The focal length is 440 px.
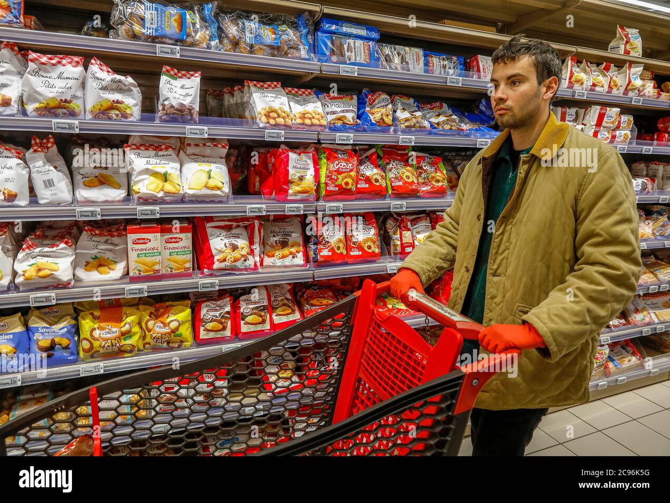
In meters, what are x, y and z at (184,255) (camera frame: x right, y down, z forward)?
(-0.81, 0.02, 2.38)

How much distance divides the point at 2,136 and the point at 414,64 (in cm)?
242

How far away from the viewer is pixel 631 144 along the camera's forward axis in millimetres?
3469

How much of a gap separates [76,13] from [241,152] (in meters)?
1.11

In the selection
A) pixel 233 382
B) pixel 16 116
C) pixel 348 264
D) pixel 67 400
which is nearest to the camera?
pixel 67 400

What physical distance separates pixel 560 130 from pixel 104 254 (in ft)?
6.94

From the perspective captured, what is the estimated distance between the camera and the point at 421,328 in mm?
3087

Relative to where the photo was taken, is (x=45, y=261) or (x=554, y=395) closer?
(x=554, y=395)

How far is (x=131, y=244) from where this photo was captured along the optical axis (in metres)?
2.26

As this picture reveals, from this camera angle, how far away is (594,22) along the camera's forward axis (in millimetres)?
3461

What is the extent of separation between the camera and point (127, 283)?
221cm

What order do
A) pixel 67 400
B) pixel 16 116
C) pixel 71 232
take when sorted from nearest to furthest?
pixel 67 400 → pixel 16 116 → pixel 71 232

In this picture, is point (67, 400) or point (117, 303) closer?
point (67, 400)

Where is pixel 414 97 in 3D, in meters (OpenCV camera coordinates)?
(0.59, -1.14, 3.29)

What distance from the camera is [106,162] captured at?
7.36ft

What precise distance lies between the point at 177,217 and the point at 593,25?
3489 mm

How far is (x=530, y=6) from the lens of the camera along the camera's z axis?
307 cm

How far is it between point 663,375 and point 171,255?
3.89 meters

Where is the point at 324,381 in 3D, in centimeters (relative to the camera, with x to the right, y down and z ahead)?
(-4, 44, 152)

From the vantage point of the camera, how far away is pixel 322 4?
2.66m

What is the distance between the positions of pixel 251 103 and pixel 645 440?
3.16 metres

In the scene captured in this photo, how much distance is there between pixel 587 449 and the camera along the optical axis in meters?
2.71
